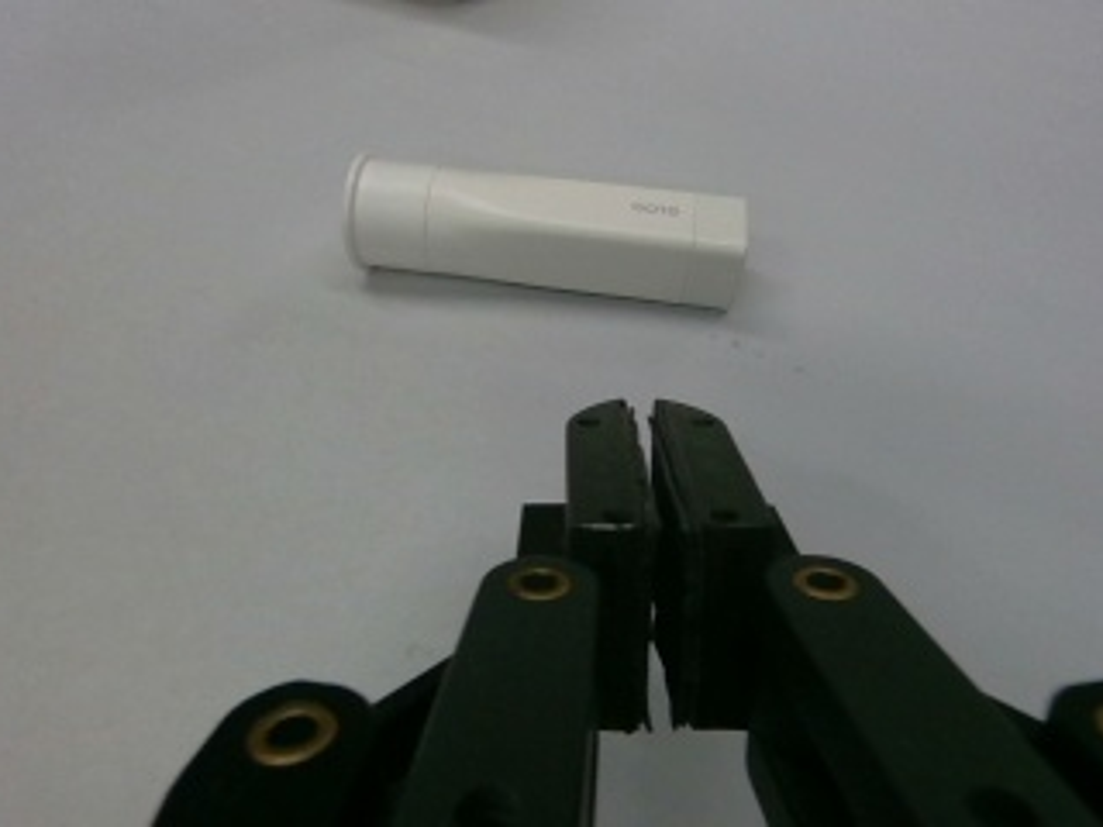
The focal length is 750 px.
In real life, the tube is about 0.09m long.
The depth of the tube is 0.17m.
